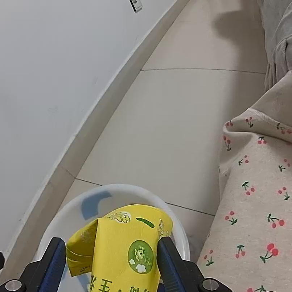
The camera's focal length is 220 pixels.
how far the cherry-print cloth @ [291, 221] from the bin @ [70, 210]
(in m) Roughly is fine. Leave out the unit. 0.25
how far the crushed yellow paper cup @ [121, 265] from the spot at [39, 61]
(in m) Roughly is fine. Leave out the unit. 0.63
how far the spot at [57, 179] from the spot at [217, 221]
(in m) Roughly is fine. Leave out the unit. 0.57
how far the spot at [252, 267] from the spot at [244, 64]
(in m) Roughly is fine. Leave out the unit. 0.86
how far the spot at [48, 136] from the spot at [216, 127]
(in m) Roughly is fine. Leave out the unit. 0.50
